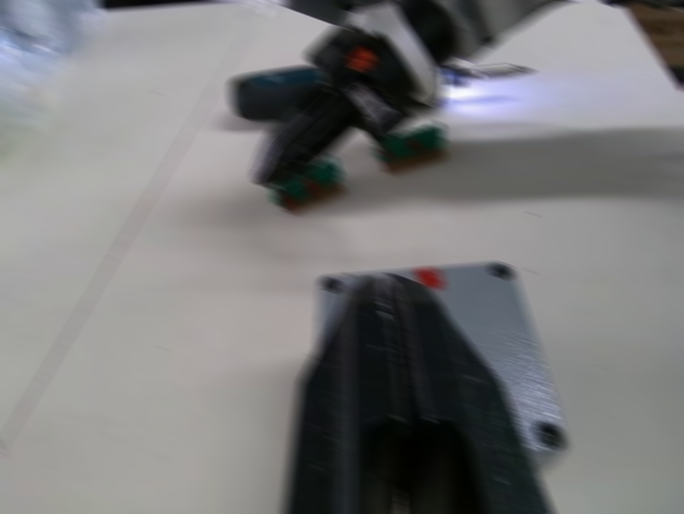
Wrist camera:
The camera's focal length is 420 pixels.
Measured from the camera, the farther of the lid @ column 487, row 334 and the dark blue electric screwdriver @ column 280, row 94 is the dark blue electric screwdriver.
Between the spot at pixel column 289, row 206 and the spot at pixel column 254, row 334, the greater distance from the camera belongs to the spot at pixel column 289, row 206.
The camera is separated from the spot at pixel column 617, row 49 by 357 mm.
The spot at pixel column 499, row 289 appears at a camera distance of 160 mm.
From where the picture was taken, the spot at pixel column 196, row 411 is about 203 mm away.
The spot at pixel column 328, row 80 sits 238 mm from the camera.
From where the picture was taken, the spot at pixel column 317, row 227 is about 270 mm away.
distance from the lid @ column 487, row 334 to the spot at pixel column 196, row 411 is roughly 143 mm
